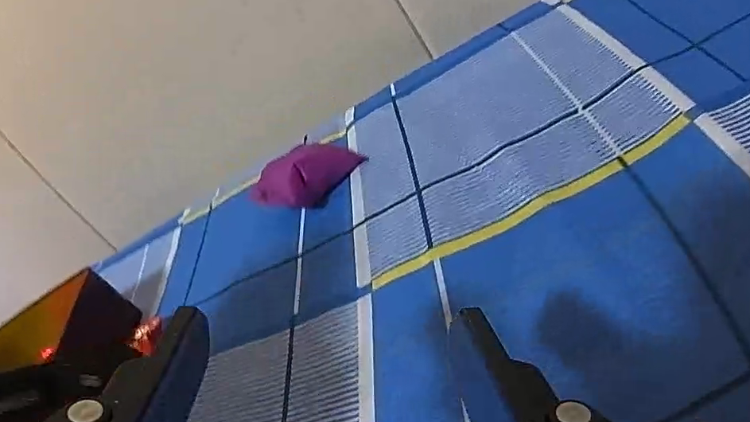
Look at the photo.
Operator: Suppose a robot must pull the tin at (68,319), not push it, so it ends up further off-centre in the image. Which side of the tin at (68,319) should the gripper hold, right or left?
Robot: left
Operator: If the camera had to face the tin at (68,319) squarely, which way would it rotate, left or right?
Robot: left
